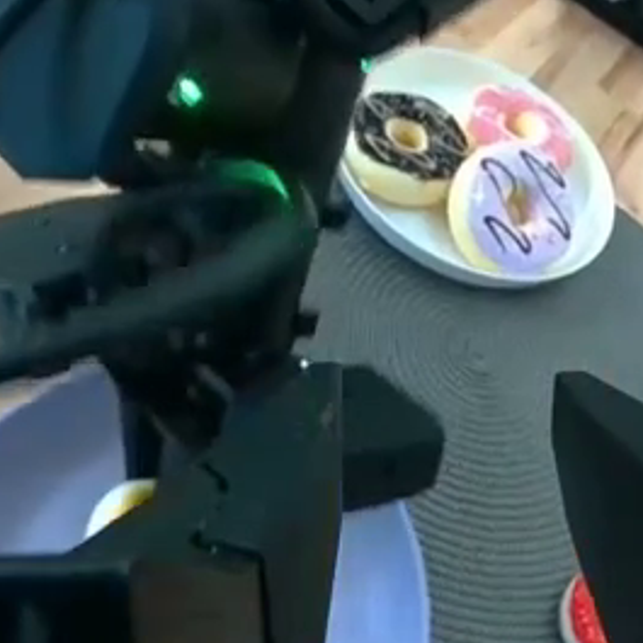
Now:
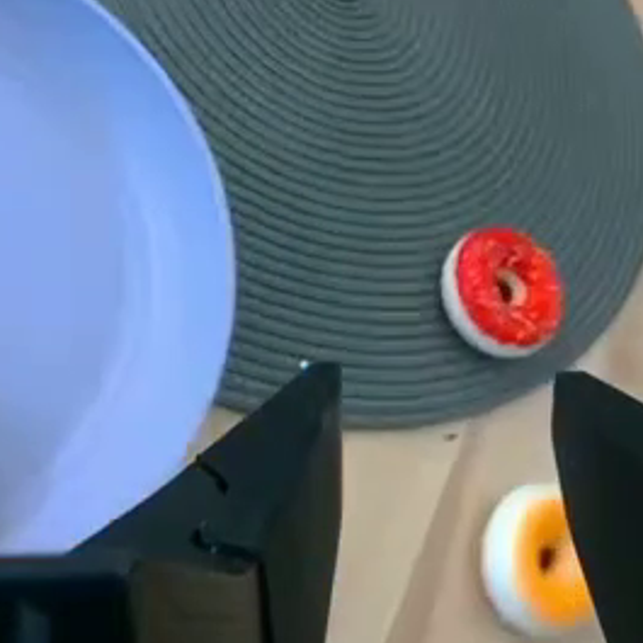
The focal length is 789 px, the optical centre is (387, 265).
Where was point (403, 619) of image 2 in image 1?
out of view
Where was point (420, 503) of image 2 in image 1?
out of view
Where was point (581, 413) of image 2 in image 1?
on the gripper
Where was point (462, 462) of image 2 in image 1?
out of view
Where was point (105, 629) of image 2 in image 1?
on the gripper
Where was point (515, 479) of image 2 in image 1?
out of view
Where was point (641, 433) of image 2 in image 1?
on the gripper
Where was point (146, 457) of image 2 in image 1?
out of view
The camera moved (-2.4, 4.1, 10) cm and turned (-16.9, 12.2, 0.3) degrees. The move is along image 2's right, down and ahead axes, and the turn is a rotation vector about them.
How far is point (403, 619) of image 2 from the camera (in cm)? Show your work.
Match in image 1: out of view, so can't triangulate
Depth ≈ 26.4 cm
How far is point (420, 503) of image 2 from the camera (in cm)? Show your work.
Match in image 1: out of view, so can't triangulate
Depth ≈ 27.9 cm
